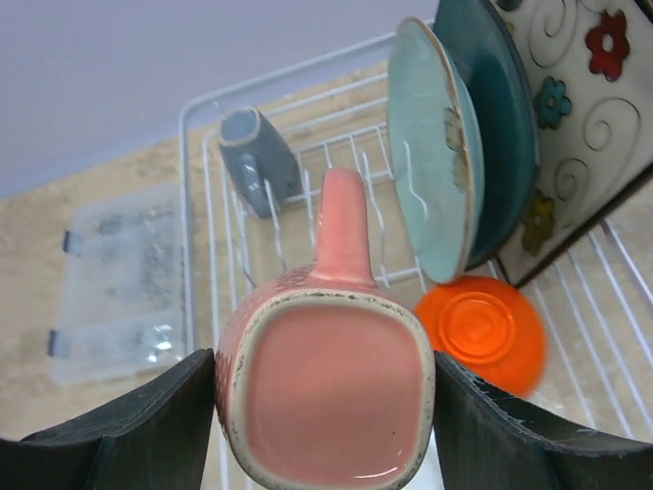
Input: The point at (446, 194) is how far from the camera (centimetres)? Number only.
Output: 33.5
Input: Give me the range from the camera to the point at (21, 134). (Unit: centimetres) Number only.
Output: 55.6
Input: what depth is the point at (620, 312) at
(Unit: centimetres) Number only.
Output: 36.1
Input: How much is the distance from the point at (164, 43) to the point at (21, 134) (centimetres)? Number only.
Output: 23.1
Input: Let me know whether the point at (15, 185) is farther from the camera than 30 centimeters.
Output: yes
